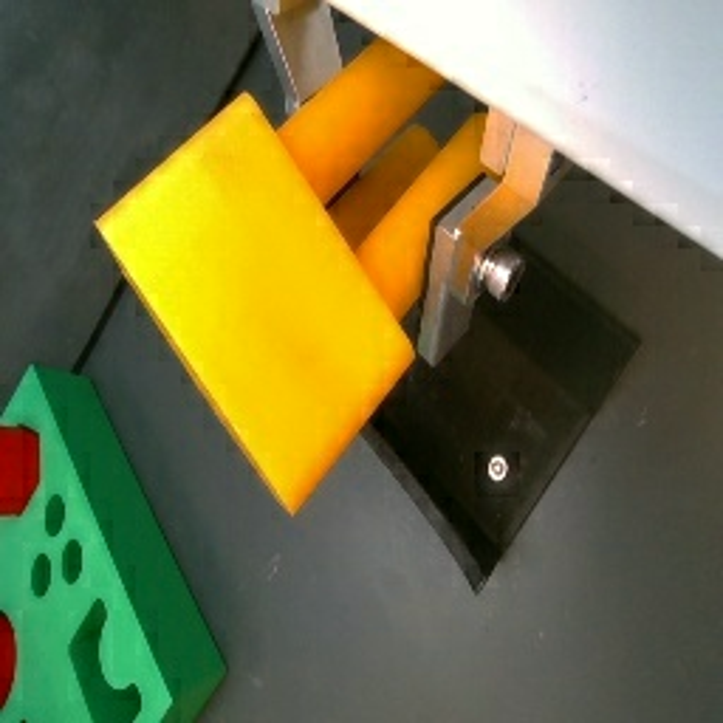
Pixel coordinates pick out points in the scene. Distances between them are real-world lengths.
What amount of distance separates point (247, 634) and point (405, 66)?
0.272m

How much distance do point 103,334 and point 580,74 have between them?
1.351ft

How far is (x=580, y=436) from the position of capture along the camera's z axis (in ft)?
0.742

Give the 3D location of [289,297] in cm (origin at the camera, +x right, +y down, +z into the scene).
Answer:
(-1.4, -1.1, 10.1)

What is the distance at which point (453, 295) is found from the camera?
119mm

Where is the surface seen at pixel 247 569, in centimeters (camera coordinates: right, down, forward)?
(-7.2, 10.4, 29.8)

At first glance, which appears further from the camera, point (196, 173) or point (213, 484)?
point (213, 484)

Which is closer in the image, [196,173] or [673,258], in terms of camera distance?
[196,173]

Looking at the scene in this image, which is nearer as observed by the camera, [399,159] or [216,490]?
[399,159]

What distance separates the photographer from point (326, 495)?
28.3 centimetres

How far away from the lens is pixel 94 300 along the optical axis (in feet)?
1.234

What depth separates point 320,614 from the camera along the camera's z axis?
0.898 ft

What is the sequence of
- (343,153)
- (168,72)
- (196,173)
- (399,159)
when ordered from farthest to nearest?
(168,72)
(399,159)
(343,153)
(196,173)

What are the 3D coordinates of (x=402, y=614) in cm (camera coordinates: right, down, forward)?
(2.8, 10.8, 25.4)

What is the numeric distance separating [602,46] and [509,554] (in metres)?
0.213

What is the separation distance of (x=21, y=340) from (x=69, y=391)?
6.2cm

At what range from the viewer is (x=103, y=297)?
0.377 metres

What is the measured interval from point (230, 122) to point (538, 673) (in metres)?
0.236

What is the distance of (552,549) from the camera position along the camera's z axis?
9.01 inches

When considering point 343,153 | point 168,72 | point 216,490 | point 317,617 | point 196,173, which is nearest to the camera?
point 196,173

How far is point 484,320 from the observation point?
25.2 cm

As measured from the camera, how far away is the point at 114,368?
14.81 inches

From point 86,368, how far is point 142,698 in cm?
22.8
